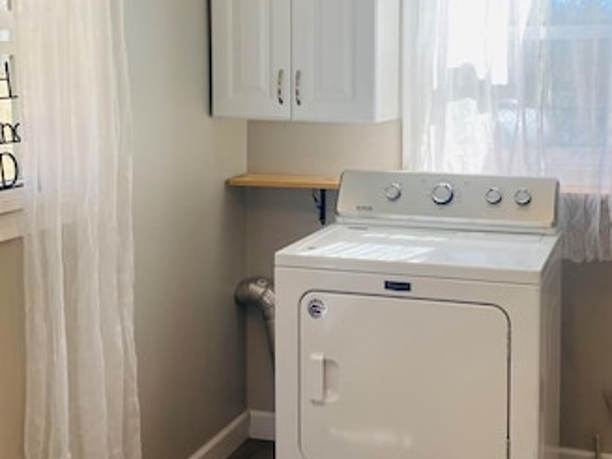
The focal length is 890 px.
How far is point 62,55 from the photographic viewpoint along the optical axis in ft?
7.25

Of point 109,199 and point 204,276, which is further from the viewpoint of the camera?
point 204,276

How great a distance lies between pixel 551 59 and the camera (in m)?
2.83

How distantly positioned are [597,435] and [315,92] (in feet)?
5.09

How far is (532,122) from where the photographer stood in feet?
9.44

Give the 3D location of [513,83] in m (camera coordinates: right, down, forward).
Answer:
(0.68, -0.48, 2.89)

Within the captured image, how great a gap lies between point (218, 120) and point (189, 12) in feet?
1.37

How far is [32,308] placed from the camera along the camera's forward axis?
7.31ft

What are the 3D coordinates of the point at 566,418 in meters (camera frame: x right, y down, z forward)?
(0.92, 0.67, 3.19)

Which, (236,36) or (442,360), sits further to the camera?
(236,36)

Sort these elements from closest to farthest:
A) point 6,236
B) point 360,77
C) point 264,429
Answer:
point 6,236, point 360,77, point 264,429

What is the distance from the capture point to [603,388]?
3.13m

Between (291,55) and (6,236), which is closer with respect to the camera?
(6,236)

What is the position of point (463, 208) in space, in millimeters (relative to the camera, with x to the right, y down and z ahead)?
(499, -66, 2821)

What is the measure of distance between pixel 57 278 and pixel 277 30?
1.19 meters

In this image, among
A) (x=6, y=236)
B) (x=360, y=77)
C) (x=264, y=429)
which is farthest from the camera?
(x=264, y=429)

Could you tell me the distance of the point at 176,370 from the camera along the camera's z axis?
121 inches

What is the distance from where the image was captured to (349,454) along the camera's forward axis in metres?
2.52

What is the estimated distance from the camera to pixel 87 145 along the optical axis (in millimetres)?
2319

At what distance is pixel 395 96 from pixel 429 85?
0.13 m

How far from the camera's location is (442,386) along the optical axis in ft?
7.81

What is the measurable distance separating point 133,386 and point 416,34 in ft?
4.82

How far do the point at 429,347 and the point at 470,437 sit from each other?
0.84 ft
